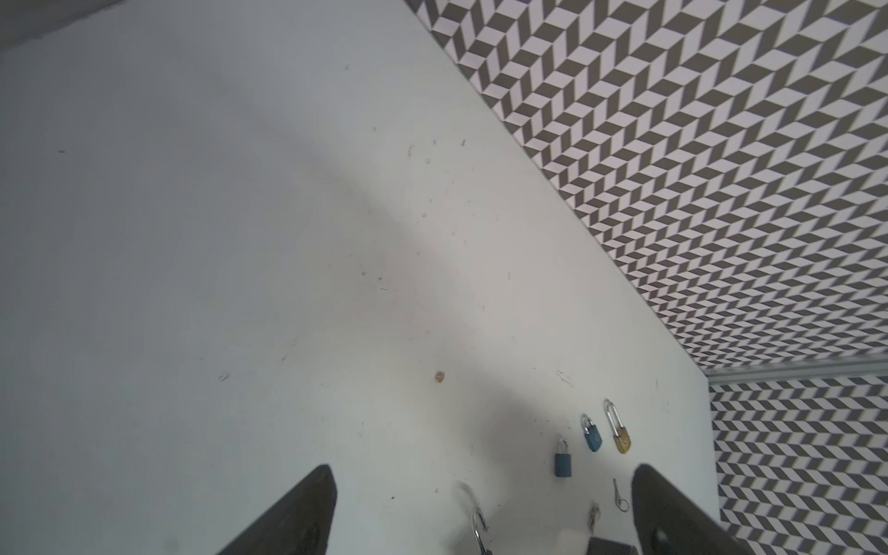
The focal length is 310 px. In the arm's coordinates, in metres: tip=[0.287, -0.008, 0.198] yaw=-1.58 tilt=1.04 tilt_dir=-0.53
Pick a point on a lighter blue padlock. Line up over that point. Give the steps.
Lighter blue padlock: pixel (592, 435)
Spot straight below the gripper: (314, 458)
Error right in the picture: about 0.347 m
Error up in the picture: about 0.015 m
Picture right, in the arm's axes = (cos(yaw), sin(yaw)) = (cos(-1.58), sin(-1.58)) = (-0.009, -1.000)
Picture up, in the arm's axes = (-sin(yaw), cos(yaw)) = (1.000, -0.009)
Move = error right * picture right + error up * picture up = 0.347 * (-0.009, -1.000) + 0.015 * (1.000, -0.009) = (0.012, -0.347) m
Target = tip + move = (0.287, -0.008) + (0.012, -0.347) = (0.299, -0.355) m
Distance to move = sqrt(0.012^2 + (-0.347)^2) = 0.347 m
Lined up already (within 0.02 m)? 0.347 >= 0.02, so no
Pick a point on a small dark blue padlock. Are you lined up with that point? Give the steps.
Small dark blue padlock: pixel (563, 461)
Spot straight below the gripper: (314, 458)
Error right in the picture: about 0.279 m
Error up in the picture: about -0.013 m
Picture right, in the arm's axes = (cos(yaw), sin(yaw)) = (cos(-1.58), sin(-1.58)) = (-0.009, -1.000)
Picture up, in the arm's axes = (-sin(yaw), cos(yaw)) = (1.000, -0.009)
Move = error right * picture right + error up * picture up = 0.279 * (-0.009, -1.000) + (-0.013) * (1.000, -0.009) = (-0.016, -0.279) m
Target = tip + move = (0.287, -0.008) + (-0.016, -0.279) = (0.271, -0.287) m
Distance to move = sqrt((-0.016)^2 + (-0.279)^2) = 0.279 m
Lined up (within 0.02 m)? 0.279 >= 0.02, so no
